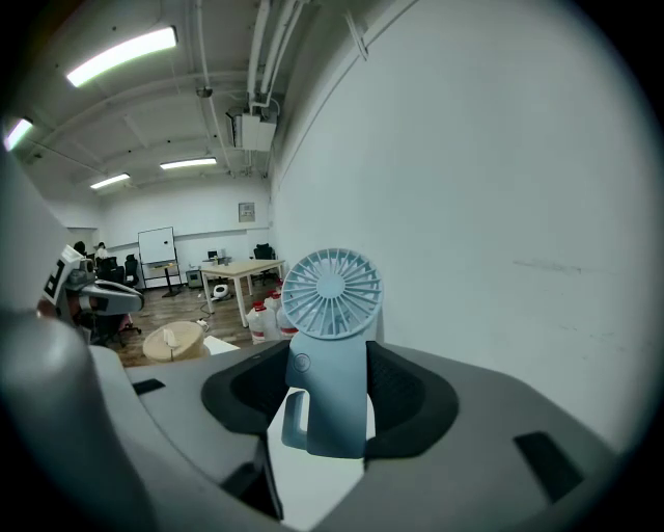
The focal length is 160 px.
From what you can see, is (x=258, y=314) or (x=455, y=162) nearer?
(x=455, y=162)

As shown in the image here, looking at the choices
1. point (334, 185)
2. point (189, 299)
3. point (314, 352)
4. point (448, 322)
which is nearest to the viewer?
point (314, 352)

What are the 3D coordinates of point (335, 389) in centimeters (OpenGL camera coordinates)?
(0.2, -7.3, -7.6)

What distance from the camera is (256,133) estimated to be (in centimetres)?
194.5

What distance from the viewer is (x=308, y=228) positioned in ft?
4.693

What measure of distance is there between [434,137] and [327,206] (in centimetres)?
76.3

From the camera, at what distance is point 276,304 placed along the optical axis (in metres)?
1.624

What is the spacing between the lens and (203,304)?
98.59 inches

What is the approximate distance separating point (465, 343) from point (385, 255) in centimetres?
41.0

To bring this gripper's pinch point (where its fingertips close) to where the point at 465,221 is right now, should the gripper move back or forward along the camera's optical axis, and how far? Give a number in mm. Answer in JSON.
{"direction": "forward", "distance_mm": 218}

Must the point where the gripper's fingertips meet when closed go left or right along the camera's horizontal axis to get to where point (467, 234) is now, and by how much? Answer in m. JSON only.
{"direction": "right", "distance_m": 0.354}

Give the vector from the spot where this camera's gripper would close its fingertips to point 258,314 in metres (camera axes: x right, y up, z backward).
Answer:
(-0.691, -0.442, -1.282)

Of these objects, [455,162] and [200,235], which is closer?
[455,162]

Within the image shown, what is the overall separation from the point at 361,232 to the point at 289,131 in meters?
2.195

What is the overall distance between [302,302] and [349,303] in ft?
0.099

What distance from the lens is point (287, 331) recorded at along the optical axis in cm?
149.6

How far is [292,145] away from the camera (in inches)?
69.46

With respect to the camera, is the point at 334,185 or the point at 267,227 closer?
the point at 334,185

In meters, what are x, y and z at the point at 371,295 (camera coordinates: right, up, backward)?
(0.026, -0.022, -0.100)

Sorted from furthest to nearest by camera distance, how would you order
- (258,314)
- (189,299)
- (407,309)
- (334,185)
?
(189,299), (258,314), (334,185), (407,309)

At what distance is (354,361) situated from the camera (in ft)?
0.264

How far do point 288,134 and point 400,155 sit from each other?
2294 mm

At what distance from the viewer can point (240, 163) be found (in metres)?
3.353

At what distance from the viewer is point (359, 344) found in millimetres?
85

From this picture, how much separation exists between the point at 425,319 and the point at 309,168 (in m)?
1.401

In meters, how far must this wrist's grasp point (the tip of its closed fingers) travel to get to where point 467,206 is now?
0.453

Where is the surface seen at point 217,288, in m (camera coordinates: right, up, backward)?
(-2.357, -0.529, -2.802)
